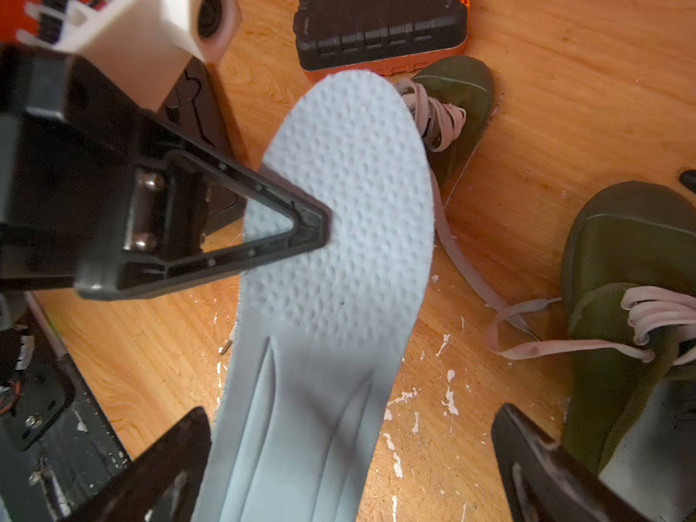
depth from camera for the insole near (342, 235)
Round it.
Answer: Around 13 centimeters
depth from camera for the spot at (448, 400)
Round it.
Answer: Around 25 centimeters
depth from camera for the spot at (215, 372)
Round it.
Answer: Around 30 centimeters
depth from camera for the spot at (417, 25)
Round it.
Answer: Around 30 centimeters
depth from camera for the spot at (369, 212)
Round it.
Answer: Around 13 centimeters
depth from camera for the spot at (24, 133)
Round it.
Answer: Around 9 centimeters
